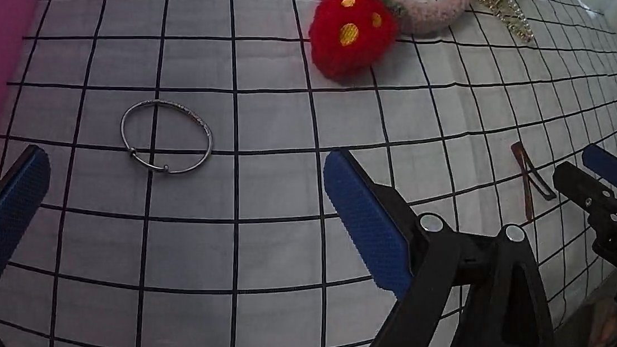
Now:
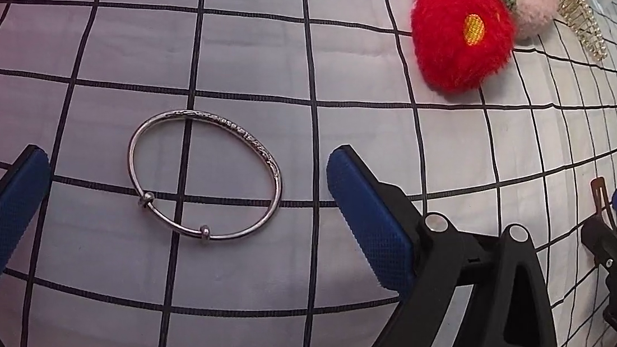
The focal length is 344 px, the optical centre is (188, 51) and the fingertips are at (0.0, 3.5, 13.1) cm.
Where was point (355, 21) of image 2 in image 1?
[268, 35]
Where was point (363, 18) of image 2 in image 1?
[276, 32]
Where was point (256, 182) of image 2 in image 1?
[196, 139]
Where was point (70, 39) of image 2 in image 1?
[80, 61]
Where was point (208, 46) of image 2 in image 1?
[168, 60]
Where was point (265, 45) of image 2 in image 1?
[205, 57]
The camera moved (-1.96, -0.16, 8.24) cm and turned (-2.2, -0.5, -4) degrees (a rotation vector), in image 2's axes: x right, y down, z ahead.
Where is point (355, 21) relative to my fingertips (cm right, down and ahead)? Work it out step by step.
Same point in image 1: (268, 35)
Lens distortion: too large to triangulate
Depth by eye ≈ 14.7 cm
Right of the camera ≈ 7.8 cm
Down from the camera ≈ -1.4 cm
Offset = (right, down, depth) - fingertips = (7.8, -1.4, 14.7) - (0.0, 3.5, 13.1) = (7.8, -4.9, 1.6) cm
Would the fingertips close on that exact spot? no
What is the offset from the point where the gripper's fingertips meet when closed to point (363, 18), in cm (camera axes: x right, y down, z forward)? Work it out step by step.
Same point in image 1: (276, 32)
Lens distortion: too large to triangulate
Depth by eye ≈ 14.8 cm
Right of the camera ≈ 8.4 cm
Down from the camera ≈ -1.6 cm
Offset = (right, down, depth) - fingertips = (8.4, -1.6, 14.8) - (0.0, 3.5, 13.1) = (8.4, -5.1, 1.7) cm
Would the fingertips close on that exact spot? no
